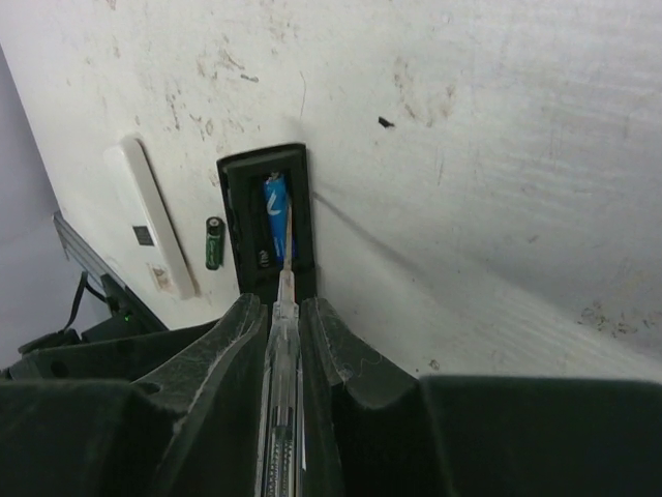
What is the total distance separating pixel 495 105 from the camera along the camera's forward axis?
133mm

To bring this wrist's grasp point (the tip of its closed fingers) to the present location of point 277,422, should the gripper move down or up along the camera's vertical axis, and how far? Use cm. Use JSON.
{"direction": "down", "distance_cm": 2.6}

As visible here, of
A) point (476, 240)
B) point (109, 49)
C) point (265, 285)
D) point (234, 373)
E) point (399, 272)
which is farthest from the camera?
point (109, 49)

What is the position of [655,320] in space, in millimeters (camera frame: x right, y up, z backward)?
(87, -19, -128)

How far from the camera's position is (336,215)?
0.20m

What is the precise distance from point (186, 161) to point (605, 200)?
0.23 meters

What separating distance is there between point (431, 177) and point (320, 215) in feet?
0.22

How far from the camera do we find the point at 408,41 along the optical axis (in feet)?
0.47

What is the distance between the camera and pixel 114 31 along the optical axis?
283 millimetres

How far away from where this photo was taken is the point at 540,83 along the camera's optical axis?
0.12 m

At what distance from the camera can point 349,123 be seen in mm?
175

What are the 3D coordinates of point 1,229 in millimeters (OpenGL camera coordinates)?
(-493, 29, -626)

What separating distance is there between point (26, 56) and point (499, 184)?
524 mm

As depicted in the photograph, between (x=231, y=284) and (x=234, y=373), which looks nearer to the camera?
(x=234, y=373)

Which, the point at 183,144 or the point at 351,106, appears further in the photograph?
the point at 183,144

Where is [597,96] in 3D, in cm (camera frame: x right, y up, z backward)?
(6.5, 3.7, -11.5)

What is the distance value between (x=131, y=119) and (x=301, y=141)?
7.42 inches

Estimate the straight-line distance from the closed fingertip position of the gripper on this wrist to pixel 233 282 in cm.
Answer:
16.8

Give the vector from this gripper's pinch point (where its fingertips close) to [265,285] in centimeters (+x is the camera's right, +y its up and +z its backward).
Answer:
(-1.6, 0.0, -6.7)

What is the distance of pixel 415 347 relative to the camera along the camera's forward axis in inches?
7.92

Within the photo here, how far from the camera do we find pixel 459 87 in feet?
0.45

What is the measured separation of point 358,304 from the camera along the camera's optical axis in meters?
0.22

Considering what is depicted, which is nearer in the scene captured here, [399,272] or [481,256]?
[481,256]

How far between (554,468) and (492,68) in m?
0.12

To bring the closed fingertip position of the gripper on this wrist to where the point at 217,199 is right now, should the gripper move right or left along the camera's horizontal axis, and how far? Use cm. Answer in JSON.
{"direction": "left", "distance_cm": 5.5}

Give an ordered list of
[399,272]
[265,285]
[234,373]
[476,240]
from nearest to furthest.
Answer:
[234,373] → [476,240] → [399,272] → [265,285]

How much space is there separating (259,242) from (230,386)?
13.9 cm
